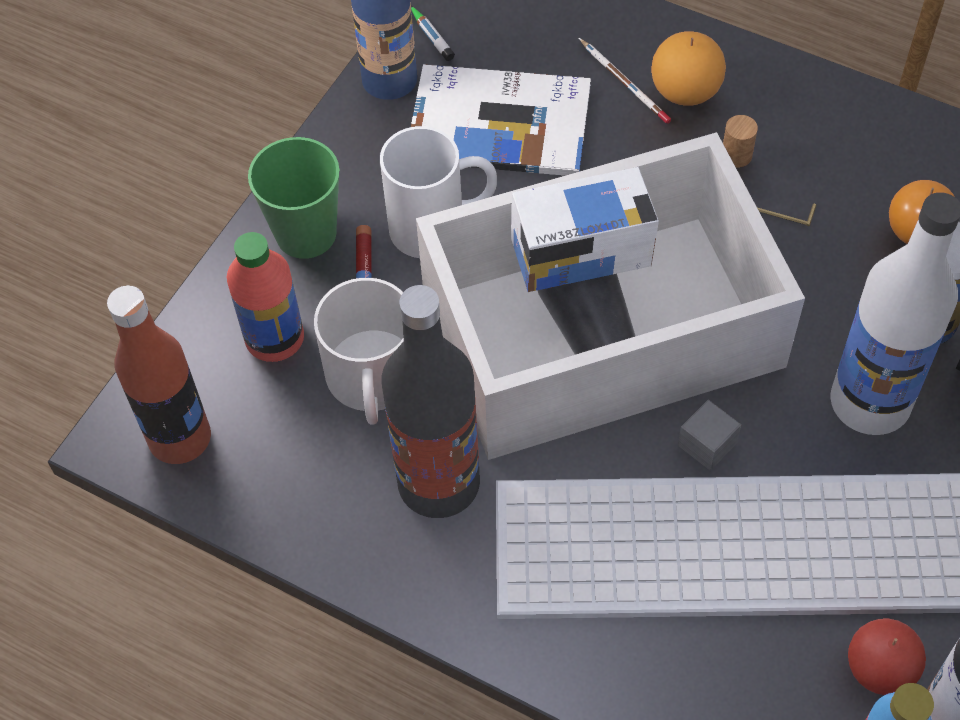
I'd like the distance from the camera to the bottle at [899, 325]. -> 1.32 m.
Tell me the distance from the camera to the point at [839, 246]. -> 1.58 m.
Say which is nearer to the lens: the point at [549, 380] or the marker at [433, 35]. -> The point at [549, 380].
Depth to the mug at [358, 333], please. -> 1.54 m.
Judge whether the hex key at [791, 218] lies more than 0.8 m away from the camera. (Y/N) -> Y.
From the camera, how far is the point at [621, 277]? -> 1.57 m.
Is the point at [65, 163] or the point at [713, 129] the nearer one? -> The point at [713, 129].
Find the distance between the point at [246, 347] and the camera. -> 1.54 m.
